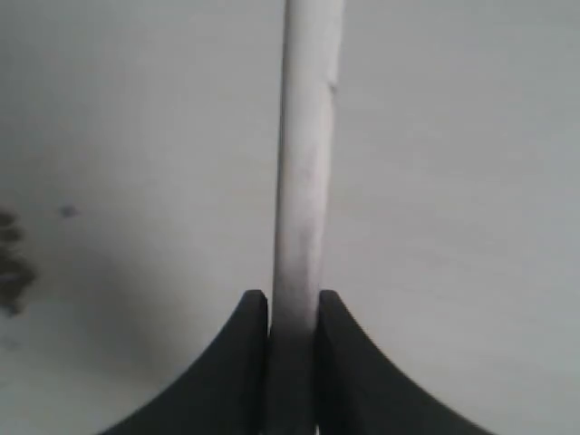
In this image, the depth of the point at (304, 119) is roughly 84 mm.
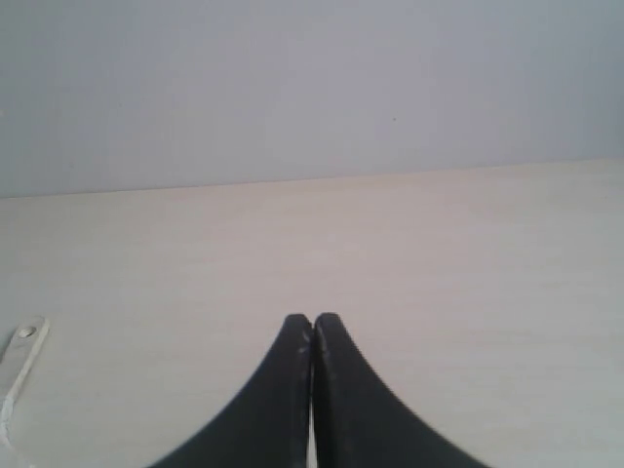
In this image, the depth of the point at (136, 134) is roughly 662 mm.
